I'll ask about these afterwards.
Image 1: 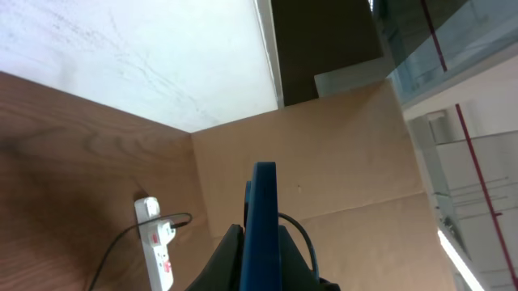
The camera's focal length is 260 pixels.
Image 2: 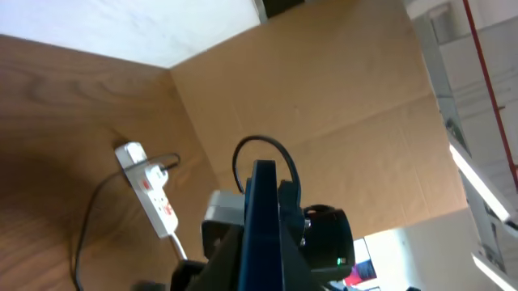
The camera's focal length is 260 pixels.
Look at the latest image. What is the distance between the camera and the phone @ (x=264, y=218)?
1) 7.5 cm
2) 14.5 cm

1

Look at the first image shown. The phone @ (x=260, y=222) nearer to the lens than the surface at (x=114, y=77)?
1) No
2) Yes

2

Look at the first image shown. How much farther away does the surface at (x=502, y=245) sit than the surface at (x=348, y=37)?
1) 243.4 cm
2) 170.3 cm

2

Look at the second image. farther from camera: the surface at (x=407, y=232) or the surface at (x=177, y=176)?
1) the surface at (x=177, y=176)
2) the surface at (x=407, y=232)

2

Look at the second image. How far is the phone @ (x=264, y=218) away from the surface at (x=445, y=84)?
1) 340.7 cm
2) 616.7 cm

1

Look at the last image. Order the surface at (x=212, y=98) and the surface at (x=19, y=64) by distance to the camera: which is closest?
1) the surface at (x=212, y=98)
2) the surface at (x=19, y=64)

2

